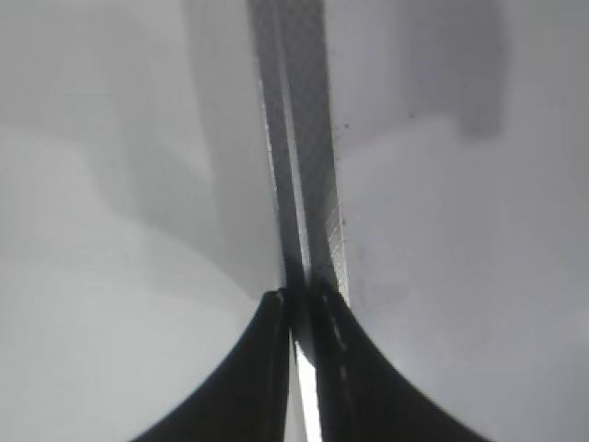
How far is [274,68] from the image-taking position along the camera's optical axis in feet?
0.351

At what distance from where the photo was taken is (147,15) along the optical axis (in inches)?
4.12

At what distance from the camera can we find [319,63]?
107 millimetres

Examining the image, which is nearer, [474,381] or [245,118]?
[245,118]

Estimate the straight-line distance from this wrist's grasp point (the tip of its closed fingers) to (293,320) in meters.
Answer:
0.007

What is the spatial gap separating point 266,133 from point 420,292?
6.1cm

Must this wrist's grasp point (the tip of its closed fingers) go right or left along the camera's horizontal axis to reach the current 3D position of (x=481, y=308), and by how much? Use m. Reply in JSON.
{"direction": "right", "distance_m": 0.051}

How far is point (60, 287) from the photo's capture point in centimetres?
12.1

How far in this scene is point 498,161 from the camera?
0.385 ft

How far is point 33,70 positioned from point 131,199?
3.7cm

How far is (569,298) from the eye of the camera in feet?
0.432

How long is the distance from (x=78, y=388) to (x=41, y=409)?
0.51 inches

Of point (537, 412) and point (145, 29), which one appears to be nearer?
point (145, 29)

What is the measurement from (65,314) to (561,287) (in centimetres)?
13.8

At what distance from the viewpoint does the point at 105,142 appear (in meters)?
0.112

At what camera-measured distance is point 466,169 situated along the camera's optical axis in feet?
0.385

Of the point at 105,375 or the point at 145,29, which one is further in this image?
the point at 105,375

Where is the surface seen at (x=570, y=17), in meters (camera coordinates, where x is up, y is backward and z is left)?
(0.044, -0.107, -0.065)

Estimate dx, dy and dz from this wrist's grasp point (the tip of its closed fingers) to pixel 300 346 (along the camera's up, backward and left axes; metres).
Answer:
(-0.004, -0.006, 0.001)

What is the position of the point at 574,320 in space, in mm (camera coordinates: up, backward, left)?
(-34, -134, -82)

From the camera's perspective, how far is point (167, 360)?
5.09 inches

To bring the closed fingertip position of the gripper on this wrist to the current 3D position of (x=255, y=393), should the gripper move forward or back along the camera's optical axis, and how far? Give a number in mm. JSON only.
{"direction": "back", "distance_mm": 47}

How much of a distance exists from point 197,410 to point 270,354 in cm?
2.0

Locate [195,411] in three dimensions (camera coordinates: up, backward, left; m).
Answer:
(-0.031, -0.068, 0.015)

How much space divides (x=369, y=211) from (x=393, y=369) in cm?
4.6
